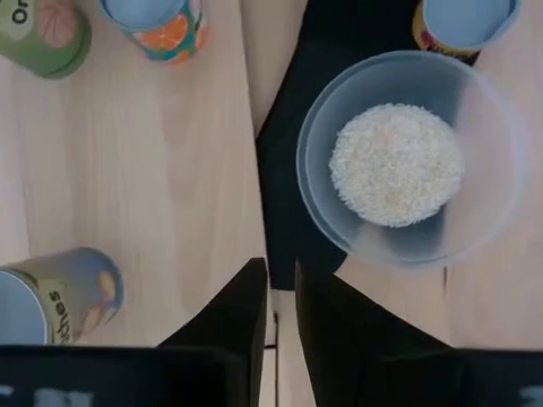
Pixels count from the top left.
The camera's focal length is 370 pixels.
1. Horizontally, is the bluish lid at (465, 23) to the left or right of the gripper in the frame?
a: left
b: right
b: right
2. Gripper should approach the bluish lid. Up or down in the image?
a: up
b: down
a: up
